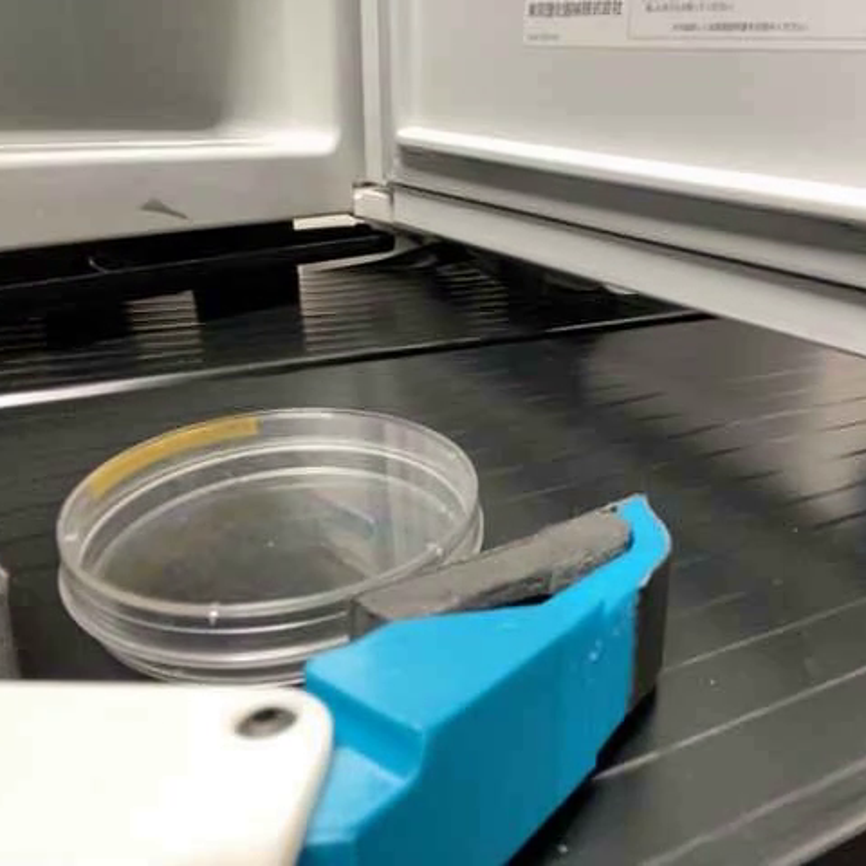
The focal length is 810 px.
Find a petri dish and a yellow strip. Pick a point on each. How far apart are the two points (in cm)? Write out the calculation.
Petri dish: at (222, 542), depth ≈ 20.3 cm
Yellow strip: at (195, 437), depth ≈ 21.7 cm
Offset across the image ≈ 2.9 cm
Depth offset = 21.7 - 20.3 = 1.4 cm
Straight-line distance = sqrt(offset across the image^2 + depth offset^2) = sqrt(2.9^2 + 1.4^2) = 3.2 cm
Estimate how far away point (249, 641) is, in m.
0.157
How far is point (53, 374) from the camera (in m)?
0.315
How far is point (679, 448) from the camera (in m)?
0.277
